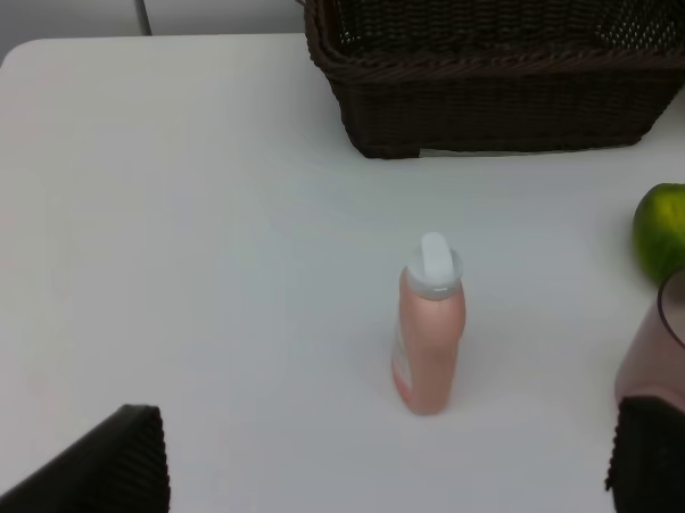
distance from camera to the dark basket at (459, 63)? (Unit: inches)

17.8 in

State whether the green fruit appears left or right of the gripper.

Right

Quick one: in the hand's frame, is the dark basket at (459, 63) up or down from the tool line, and how far? (Unit: inches)

Up by 0.5 in

